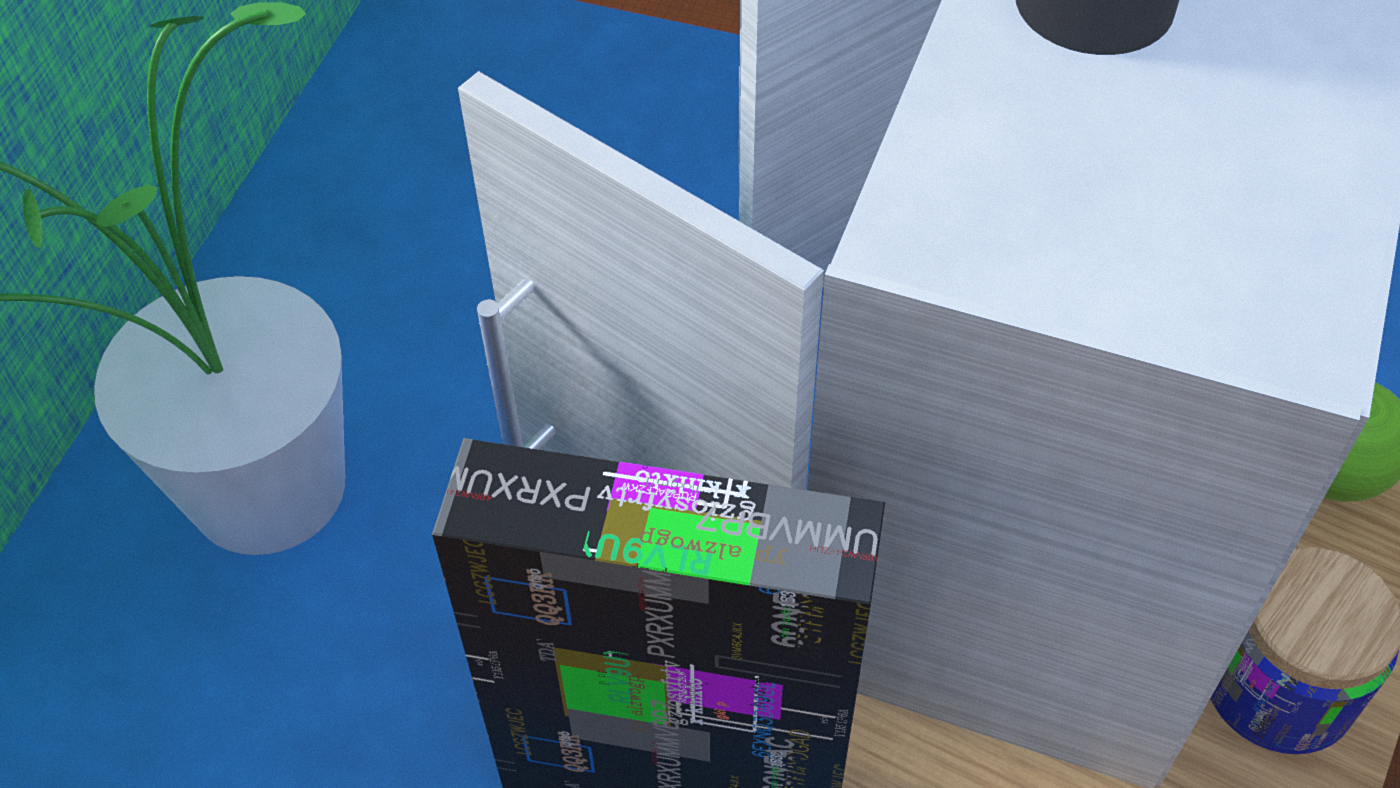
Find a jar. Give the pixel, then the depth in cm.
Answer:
[1311,654], 87.5 cm

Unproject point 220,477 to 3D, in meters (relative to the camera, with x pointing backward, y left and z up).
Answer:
(-0.923, 0.272, -0.047)

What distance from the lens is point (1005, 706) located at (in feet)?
3.010

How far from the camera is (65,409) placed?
1065 millimetres

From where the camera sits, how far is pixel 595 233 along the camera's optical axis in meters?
0.755

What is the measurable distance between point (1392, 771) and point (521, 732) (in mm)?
1278

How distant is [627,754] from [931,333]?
1.025 ft

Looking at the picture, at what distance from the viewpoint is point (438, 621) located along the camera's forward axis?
1003mm

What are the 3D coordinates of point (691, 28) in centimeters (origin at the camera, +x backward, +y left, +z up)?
(-131.5, 0.7, 29.6)

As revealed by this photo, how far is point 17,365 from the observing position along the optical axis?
1.003 meters

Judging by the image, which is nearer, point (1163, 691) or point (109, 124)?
point (1163, 691)

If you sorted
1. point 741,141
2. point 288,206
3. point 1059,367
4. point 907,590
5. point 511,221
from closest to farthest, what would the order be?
point 1059,367 < point 511,221 < point 907,590 < point 741,141 < point 288,206

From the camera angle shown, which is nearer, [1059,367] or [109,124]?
[1059,367]

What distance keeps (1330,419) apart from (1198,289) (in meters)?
0.075

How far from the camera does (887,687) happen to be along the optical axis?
951 mm

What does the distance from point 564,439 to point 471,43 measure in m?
0.493

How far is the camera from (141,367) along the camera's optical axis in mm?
958

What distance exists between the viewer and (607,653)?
76.9 cm
